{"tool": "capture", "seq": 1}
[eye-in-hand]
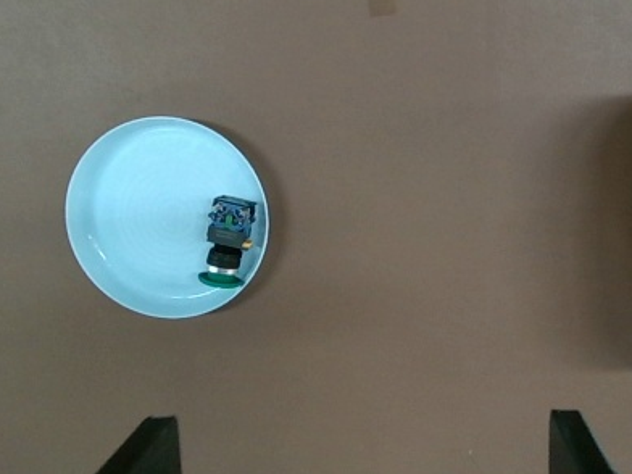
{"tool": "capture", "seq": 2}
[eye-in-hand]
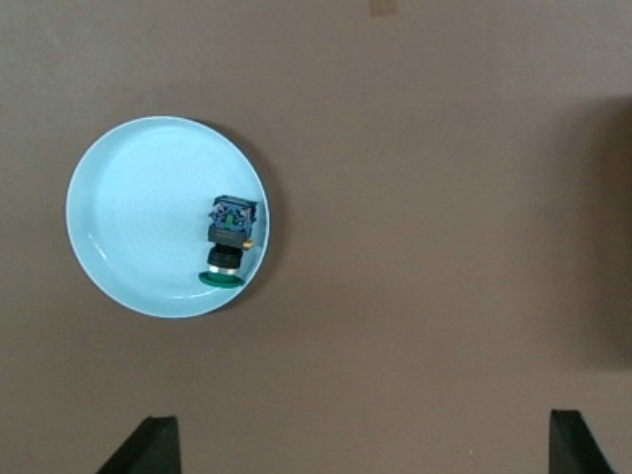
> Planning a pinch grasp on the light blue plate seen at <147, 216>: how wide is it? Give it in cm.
18.7 cm
